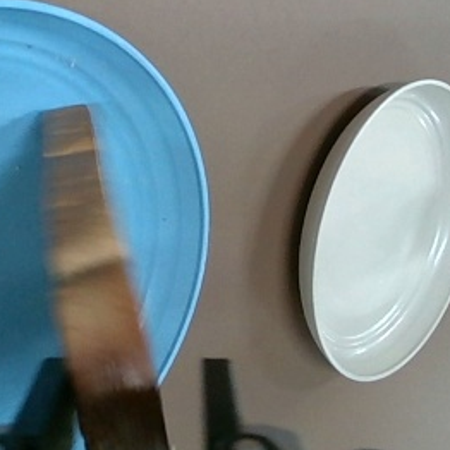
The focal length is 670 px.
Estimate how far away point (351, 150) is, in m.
0.372
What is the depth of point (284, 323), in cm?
40.3
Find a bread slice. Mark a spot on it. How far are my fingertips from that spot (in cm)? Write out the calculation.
Where the fingertips would meet: at (137, 396), depth ≈ 16.4 cm
Bread slice: at (97, 292), depth ≈ 15.5 cm
Forward = object depth - fingertip depth = 15.5 - 16.4 = -0.9 cm
Right of the fingertips ≈ -0.9 cm
Down from the fingertips ≈ -2.8 cm
Distance = sqrt(forward^2 + right^2 + down^2) = sqrt((-0.9)^2 + (-0.9)^2 + (-2.8)^2) = 3.1 cm
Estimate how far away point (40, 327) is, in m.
0.273
